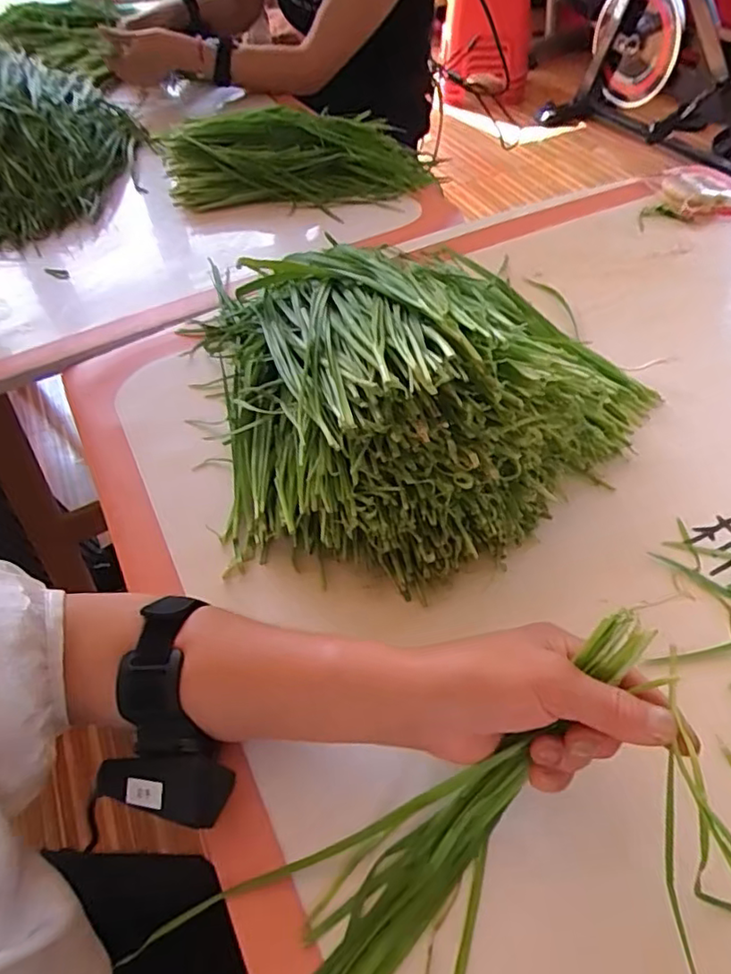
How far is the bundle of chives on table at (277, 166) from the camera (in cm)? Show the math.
Edge pixels: (161, 161), (419, 157)
Real span ≈ 32.0 cm
Span in the image = √((419 − 161)² + (161 − 157)²) = 258 px
Focal length ≈ 610 px
Distance = focal length × real span / span in the image = 610 × 32.0 / 258 = 75.7 cm
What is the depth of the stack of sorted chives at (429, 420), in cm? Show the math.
Edge pixels: (224, 400), (661, 400)
Real span ≈ 33.6 cm
Span in the image = 661 − 224 = 437 px
Distance = focal length × real span / span in the image = 610 × 33.6 / 437 = 46.9 cm
